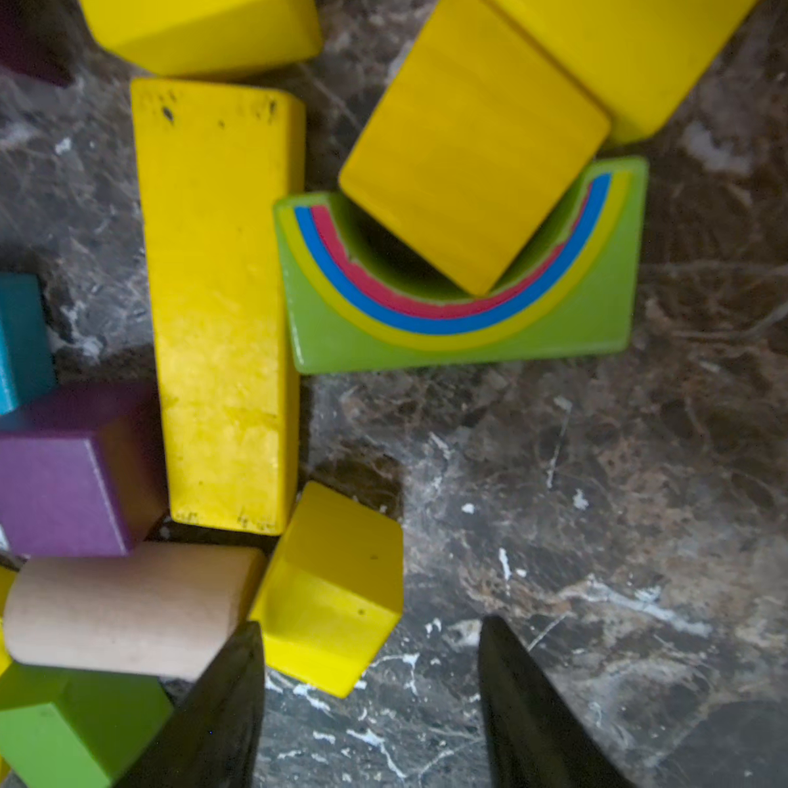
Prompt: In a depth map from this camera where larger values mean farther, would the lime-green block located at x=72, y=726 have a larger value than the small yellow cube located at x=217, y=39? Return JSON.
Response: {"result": "yes"}

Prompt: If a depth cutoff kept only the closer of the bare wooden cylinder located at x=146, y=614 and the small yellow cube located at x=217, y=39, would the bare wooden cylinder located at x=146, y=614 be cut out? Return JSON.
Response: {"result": "yes"}

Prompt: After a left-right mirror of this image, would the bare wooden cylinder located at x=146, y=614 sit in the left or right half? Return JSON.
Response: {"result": "right"}

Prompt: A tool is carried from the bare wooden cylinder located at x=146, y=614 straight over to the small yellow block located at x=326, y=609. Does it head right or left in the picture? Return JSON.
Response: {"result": "right"}

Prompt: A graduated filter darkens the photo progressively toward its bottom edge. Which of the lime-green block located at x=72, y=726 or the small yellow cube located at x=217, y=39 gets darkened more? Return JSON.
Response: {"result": "the lime-green block"}

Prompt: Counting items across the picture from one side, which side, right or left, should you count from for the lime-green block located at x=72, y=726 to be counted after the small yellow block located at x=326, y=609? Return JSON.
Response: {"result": "right"}

